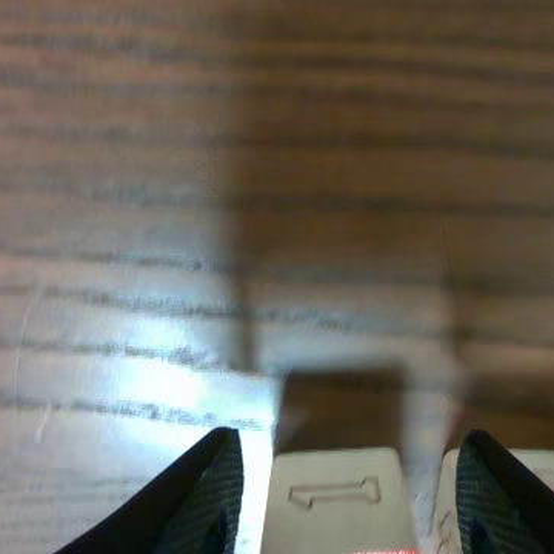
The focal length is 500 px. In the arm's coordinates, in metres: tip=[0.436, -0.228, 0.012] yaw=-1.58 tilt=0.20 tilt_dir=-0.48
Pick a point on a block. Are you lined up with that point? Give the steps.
Block: at (336, 500)
Spot straight below the gripper: (333, 403)
Error right in the picture: about -0.001 m
Error up in the picture: about -0.011 m
Picture right, in the arm's axes = (cos(yaw), sin(yaw)) = (cos(-1.58), sin(-1.58)) = (-0.009, -1.000)
Picture up, in the arm's axes = (-sin(yaw), cos(yaw)) = (1.000, -0.009)
Move = error right * picture right + error up * picture up = -0.001 * (-0.009, -1.000) + (-0.011) * (1.000, -0.009) = (-0.011, 0.001) m
Goal = tip + move = (0.436, -0.228) + (-0.011, 0.001) = (0.425, -0.227) m
Length of the move = sqrt((-0.011)^2 + 0.001^2) = 0.011 m
Lined up (within 0.02 m)? 0.011 < 0.02, so yes
